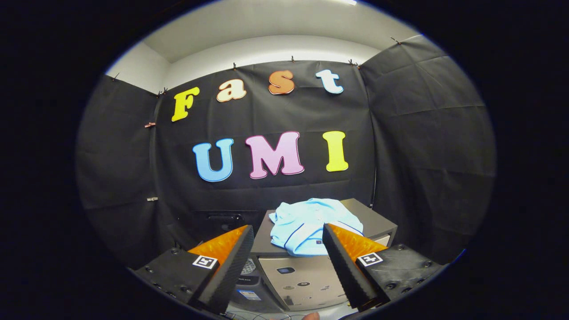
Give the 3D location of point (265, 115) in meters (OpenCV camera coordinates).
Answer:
(-0.160, -0.393, 0.928)

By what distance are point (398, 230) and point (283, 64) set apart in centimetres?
171.6

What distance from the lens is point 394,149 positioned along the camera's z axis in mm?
781

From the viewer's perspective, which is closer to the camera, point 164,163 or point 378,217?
point 378,217

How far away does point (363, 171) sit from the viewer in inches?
37.31

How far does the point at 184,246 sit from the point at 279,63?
2.038 m

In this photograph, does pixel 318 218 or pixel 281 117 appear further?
pixel 281 117

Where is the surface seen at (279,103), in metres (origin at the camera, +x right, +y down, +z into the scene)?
(-0.062, -0.502, 0.935)

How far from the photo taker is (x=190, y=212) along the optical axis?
88.4 centimetres

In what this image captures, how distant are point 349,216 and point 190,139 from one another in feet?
3.663

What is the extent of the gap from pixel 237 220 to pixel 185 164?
26.80 inches

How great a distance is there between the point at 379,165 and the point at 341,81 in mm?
814

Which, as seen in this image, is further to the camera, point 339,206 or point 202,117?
point 202,117

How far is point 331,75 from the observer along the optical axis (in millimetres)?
938

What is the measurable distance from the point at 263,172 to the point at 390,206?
3.040 ft

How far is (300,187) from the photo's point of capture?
3.032 feet

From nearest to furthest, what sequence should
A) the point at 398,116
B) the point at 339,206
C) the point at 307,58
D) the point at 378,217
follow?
1. the point at 378,217
2. the point at 339,206
3. the point at 398,116
4. the point at 307,58

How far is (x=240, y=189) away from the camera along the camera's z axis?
90.3 cm

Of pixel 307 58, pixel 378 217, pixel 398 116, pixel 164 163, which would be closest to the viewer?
pixel 378 217

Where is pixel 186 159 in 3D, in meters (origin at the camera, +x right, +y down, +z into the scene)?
(-0.755, -0.058, 0.887)

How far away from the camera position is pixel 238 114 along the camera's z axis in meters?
0.920

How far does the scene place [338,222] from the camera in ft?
1.165

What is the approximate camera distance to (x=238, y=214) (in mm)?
591
